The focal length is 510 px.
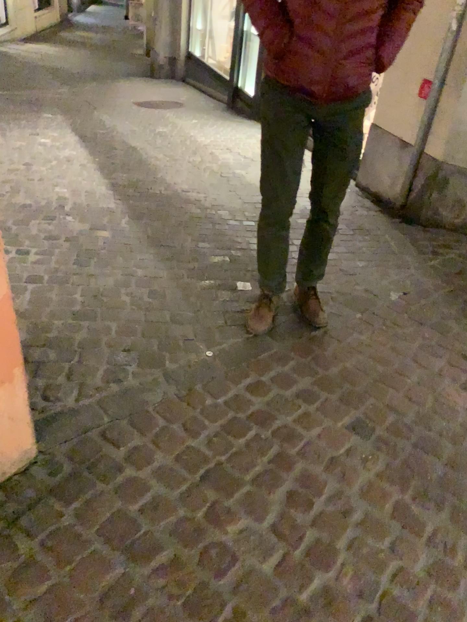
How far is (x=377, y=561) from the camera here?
1365mm

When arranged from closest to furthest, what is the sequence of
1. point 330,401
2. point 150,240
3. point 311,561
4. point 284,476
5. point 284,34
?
point 311,561 → point 284,476 → point 284,34 → point 330,401 → point 150,240

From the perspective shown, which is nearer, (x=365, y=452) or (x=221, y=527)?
(x=221, y=527)

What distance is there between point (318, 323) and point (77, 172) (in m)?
2.71

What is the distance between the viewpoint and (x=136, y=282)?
2.48m

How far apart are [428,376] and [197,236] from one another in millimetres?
1601

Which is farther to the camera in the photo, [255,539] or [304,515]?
[304,515]

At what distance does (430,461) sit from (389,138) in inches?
114

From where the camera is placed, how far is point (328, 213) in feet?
6.94

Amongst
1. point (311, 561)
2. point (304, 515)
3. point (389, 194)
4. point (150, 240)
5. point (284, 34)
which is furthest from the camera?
point (389, 194)

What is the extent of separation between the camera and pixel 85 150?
4805 mm

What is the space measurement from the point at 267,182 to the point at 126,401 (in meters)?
0.93

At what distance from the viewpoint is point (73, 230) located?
9.80ft

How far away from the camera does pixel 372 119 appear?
13.5ft

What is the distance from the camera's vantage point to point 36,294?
7.48ft

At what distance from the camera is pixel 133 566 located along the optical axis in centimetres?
125

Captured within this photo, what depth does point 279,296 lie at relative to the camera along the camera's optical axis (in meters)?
2.42

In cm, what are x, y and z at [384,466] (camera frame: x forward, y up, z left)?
(165, -52, -49)

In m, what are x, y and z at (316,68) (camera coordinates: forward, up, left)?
(1.71, 0.79, -0.28)

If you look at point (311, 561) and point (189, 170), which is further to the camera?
point (189, 170)

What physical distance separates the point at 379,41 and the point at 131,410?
151 centimetres

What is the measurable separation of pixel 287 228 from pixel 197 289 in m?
0.64

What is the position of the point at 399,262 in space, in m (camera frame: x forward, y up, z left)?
(3.02, 0.25, -0.98)
